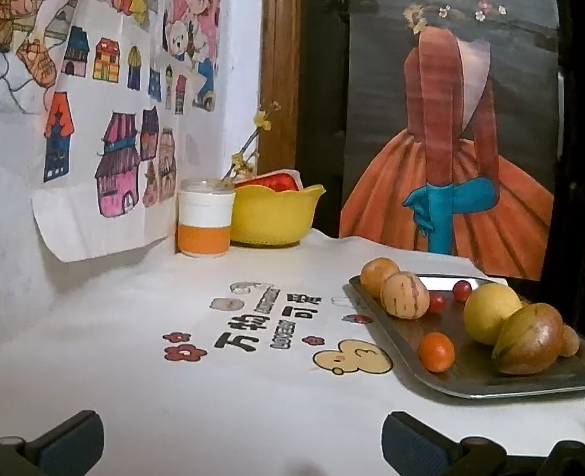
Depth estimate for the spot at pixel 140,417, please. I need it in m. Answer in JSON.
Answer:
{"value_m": 0.211}
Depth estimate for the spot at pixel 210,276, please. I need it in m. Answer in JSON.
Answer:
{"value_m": 0.525}
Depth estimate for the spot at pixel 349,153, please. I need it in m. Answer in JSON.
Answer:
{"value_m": 1.091}
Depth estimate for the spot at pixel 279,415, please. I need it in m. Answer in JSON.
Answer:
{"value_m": 0.230}
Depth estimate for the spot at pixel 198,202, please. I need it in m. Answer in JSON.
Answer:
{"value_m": 0.611}
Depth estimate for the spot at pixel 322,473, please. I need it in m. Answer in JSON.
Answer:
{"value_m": 0.182}
